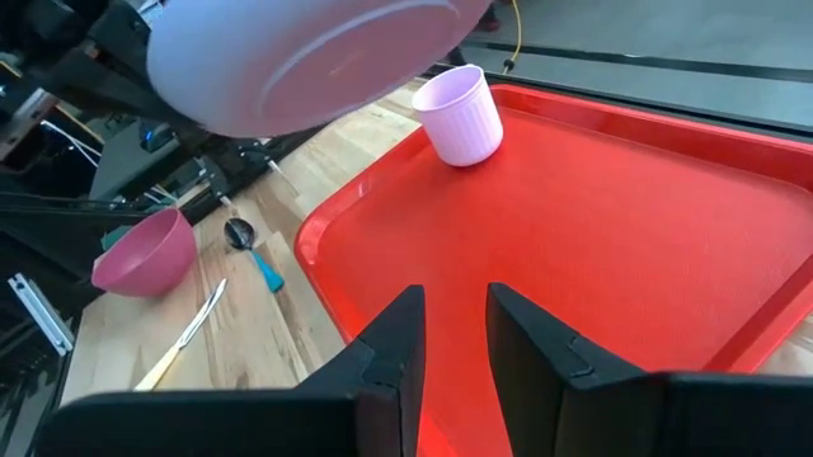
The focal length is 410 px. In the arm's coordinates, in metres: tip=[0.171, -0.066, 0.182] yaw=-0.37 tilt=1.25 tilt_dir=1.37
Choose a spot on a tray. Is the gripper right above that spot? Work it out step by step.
Tray: at (610, 241)
Where the gripper would land: below the picture
Gap right in the picture ≈ 0.068 m
Gap up in the picture ≈ 0.179 m
Picture right, in the arm's axes = (cos(yaw), sin(yaw)) = (cos(-0.37), sin(-0.37)) = (0.932, -0.362)
Picture up, in the arm's axes = (-sin(yaw), cos(yaw)) = (0.362, 0.932)
Move = gap right × picture right + gap up × picture up = 0.068 × (0.932, -0.362) + 0.179 × (0.362, 0.932) = (0.128, 0.142) m
Target = tip + move = (0.171, -0.066) + (0.128, 0.142) = (0.299, 0.076) m
Length of the move = √(0.128² + 0.142²) = 0.191 m
Lined up (within 0.02 m)? 0.191 ≥ 0.02, so no
